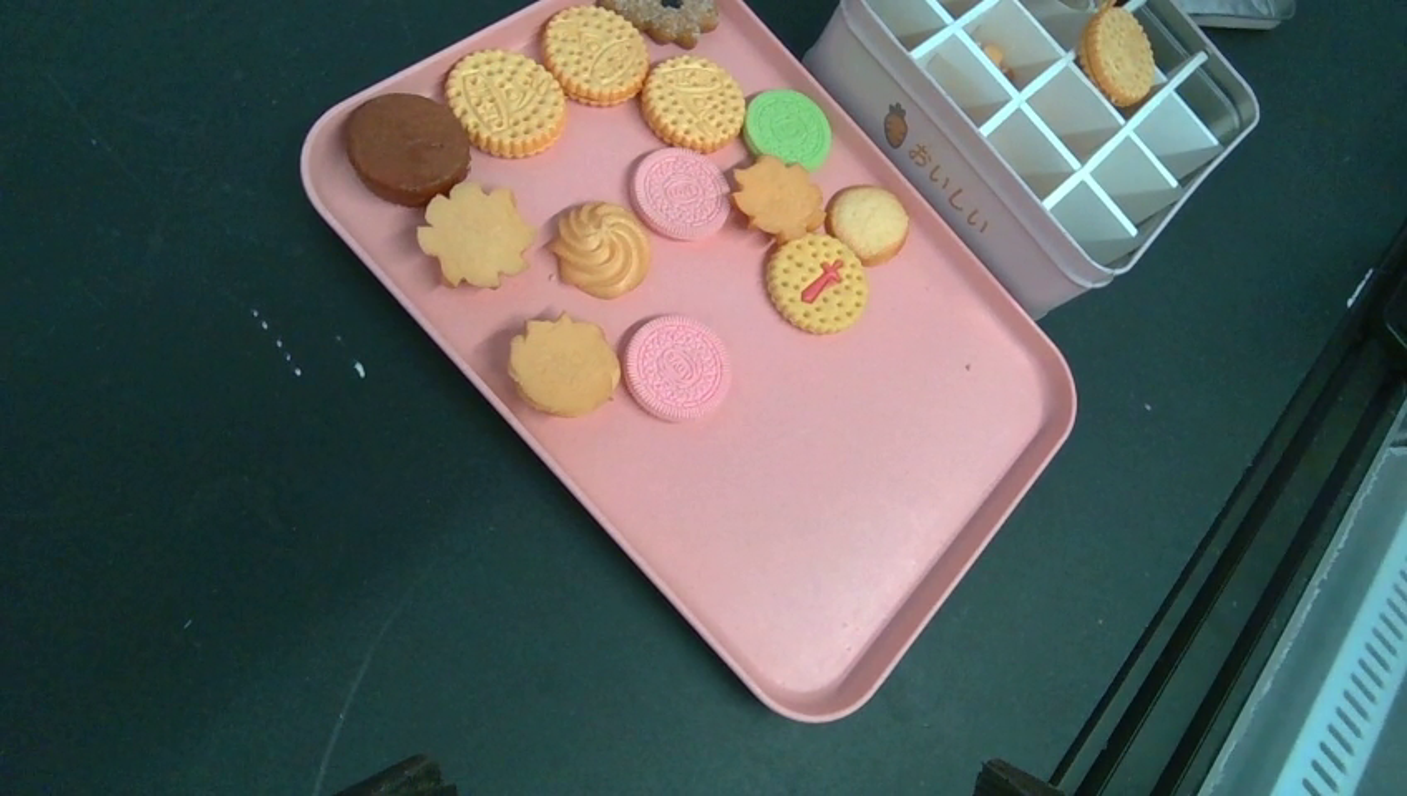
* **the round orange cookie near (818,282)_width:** 4.7 cm
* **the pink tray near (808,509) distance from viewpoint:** 29.9 cm
